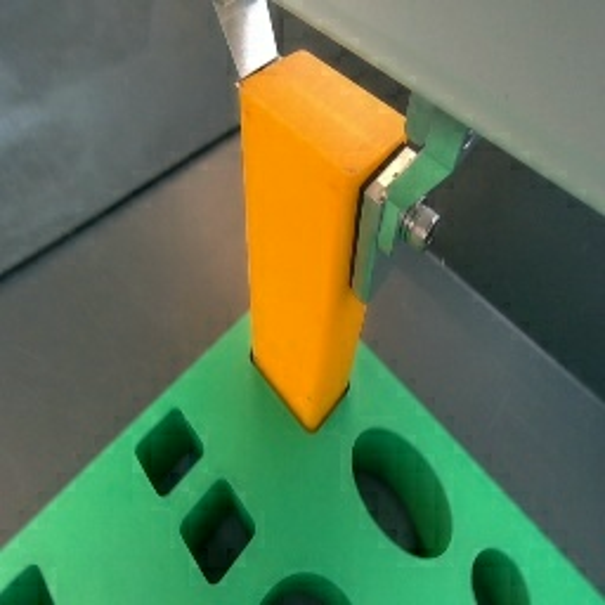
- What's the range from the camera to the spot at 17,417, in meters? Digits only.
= 0.236
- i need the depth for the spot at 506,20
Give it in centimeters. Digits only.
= 6.4
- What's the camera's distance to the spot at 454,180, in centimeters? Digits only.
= 30.3
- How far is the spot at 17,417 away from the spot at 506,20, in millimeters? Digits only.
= 292
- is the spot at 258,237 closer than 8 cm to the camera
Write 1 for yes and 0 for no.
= 0
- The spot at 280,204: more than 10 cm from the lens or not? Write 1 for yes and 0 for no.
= 1
